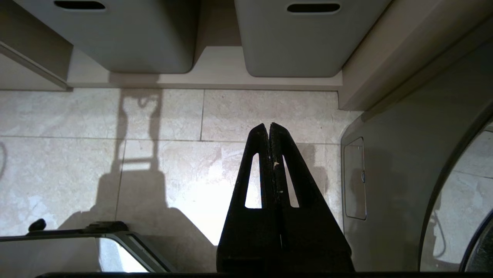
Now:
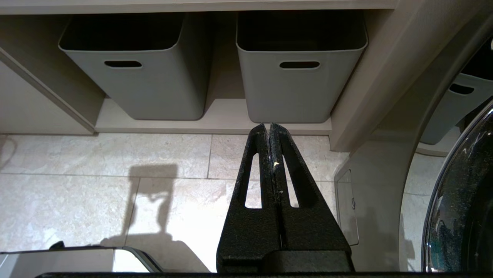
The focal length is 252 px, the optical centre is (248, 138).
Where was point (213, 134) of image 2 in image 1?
[205, 90]
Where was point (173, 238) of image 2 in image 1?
[167, 205]
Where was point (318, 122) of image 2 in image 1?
[327, 76]
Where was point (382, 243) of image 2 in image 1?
[397, 230]
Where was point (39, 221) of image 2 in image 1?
[21, 188]
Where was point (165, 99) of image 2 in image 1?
[144, 49]
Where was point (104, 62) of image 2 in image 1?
[55, 3]
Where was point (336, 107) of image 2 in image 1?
[351, 59]
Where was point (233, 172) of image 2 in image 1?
[229, 133]
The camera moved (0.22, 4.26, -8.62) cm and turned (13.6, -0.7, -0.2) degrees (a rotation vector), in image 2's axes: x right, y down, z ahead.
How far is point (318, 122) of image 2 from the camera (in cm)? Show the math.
Match in image 1: (327, 76)
Lens distortion: small
Corrected for the turn = (327, 76) rotated by (-13.6, 0.7, 0.2) degrees = (328, 137)
Parallax in y = 137 - 122 = 15 px
Pixels from centre = 137 - 138 = -1 px
Depth = (focal length * move down - pixels from centre * move ahead) / parallax = (252 * 4.26 - (-1) * (-8.62)) / 15 = (1073.52 - 8.62) / 15 = 1064.9 / 15 = 71.0 cm
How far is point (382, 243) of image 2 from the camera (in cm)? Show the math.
Match in image 1: (397, 230)
Lens distortion: small
Corrected for the turn = (397, 230) rotated by (-13.6, 0.7, 0.2) degrees = (420, 308)
Parallax in y = 308 - 243 = 65 px
Pixels from centre = 308 - 138 = 170 px
Depth = (focal length * move down - pixels from centre * move ahead) / parallax = (252 * 4.26 - 170 * (-8.62)) / 65 = (1073.52 - (-1465.4)) / 65 = 2538.92 / 65 = 39.1 cm
